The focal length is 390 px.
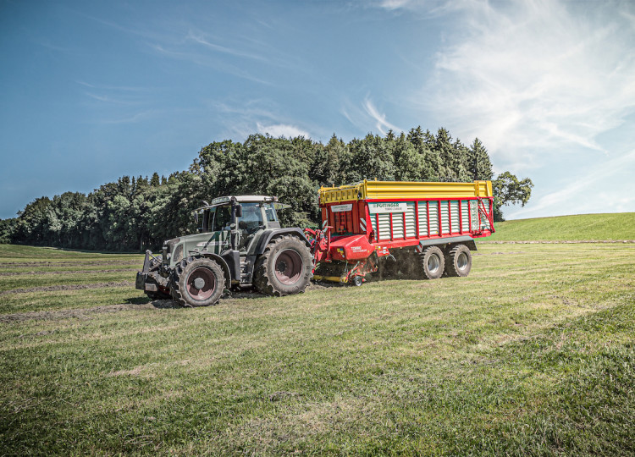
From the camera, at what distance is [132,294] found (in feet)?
35.5

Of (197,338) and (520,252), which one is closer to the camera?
(197,338)

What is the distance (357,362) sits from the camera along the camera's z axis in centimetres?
451

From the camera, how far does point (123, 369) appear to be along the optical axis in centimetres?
470

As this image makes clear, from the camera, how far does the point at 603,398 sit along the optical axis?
3.48 m

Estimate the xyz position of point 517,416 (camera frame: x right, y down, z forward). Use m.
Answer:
(1.67, 1.57, 3.21)

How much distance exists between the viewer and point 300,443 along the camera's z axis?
292 cm

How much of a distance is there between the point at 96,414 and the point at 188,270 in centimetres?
514

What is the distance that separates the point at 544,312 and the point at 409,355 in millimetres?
3347

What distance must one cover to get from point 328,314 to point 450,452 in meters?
4.52

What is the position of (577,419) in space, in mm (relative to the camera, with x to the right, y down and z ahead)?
(2124, 1563, 3152)

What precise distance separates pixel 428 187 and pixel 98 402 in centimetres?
1121

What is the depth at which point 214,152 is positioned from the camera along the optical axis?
41.9 meters

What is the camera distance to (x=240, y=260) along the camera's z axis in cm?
983

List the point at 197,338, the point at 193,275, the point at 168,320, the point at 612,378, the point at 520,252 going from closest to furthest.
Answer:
the point at 612,378, the point at 197,338, the point at 168,320, the point at 193,275, the point at 520,252

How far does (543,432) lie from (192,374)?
3.45 meters

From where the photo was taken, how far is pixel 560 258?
55.7ft

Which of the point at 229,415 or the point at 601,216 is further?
the point at 601,216

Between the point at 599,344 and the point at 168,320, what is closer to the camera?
the point at 599,344

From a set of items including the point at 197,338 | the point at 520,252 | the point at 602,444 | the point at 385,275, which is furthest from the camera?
the point at 520,252

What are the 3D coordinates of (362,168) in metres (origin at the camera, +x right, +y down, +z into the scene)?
(4.48, -5.90, 38.09)

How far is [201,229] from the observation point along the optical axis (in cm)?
1065

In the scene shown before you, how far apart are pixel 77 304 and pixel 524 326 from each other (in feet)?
31.7
